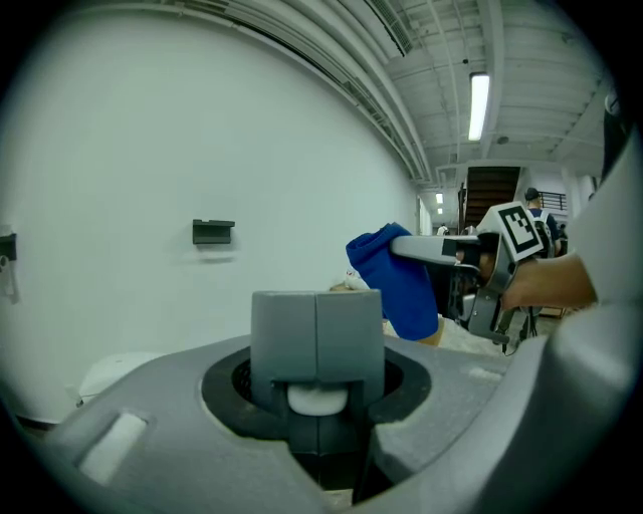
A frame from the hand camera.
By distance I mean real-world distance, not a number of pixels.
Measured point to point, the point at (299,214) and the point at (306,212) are 2.5 inches apart.
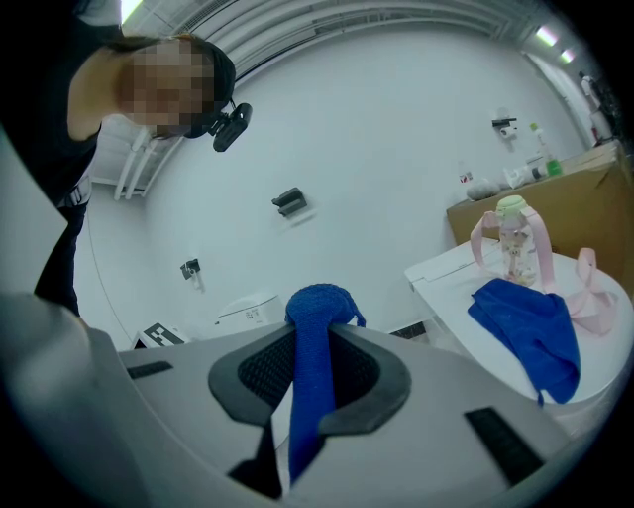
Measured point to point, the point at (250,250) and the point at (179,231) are 39.2 inches apart.
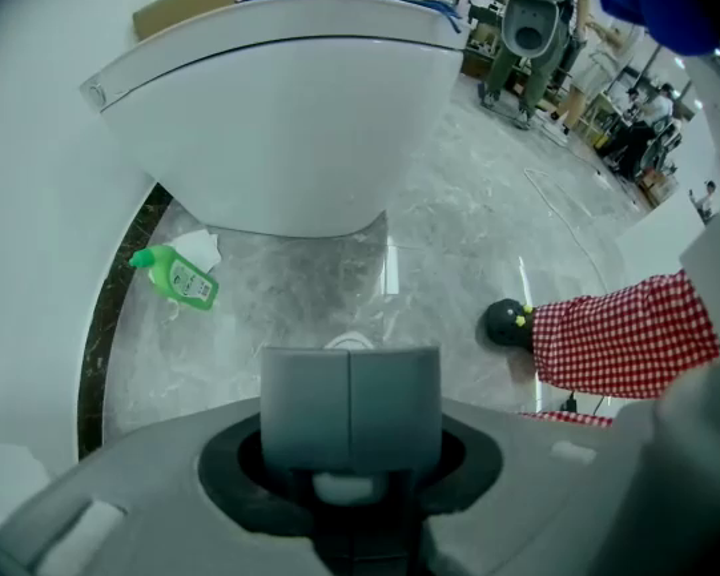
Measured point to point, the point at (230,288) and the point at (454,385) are 23.4 inches apart.
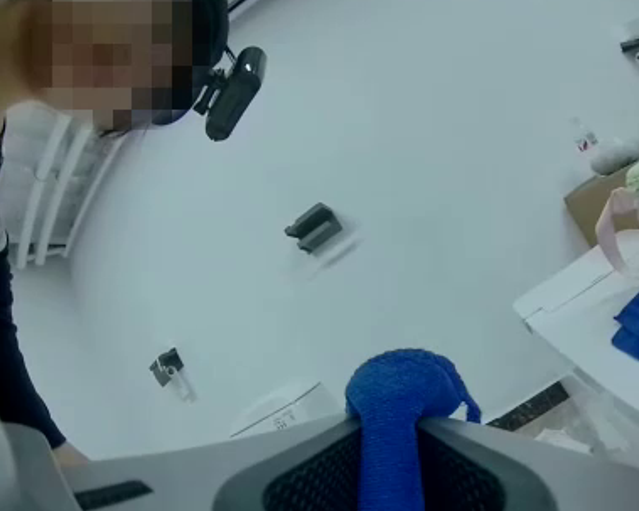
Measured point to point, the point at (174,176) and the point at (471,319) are 63.1 inches apart.
